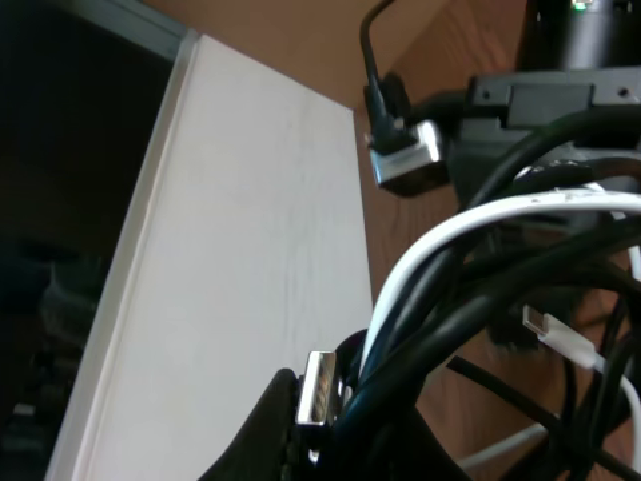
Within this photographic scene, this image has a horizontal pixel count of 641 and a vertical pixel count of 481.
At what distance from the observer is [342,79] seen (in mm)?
917

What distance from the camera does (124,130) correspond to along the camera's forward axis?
0.832 metres

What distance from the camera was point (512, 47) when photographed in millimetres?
607

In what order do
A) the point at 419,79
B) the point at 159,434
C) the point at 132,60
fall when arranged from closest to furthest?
the point at 159,434
the point at 419,79
the point at 132,60

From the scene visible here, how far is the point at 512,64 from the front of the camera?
0.596m

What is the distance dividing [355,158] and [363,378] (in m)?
0.841

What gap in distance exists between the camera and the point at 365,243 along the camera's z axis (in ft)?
2.535

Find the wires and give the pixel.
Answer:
[536, 267]

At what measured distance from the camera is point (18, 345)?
3.438ft

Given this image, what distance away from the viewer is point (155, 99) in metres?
0.839

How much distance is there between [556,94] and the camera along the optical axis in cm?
15.0

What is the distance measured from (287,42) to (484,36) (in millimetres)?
370

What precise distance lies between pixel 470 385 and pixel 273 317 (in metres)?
0.264

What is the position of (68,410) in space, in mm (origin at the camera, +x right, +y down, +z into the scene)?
(-249, 169, 436)

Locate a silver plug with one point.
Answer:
(318, 392)

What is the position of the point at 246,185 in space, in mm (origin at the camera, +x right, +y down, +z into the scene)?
(-116, -87, 689)

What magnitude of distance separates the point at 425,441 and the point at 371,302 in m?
0.646

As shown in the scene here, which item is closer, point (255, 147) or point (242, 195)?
point (242, 195)

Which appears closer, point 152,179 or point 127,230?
point 127,230
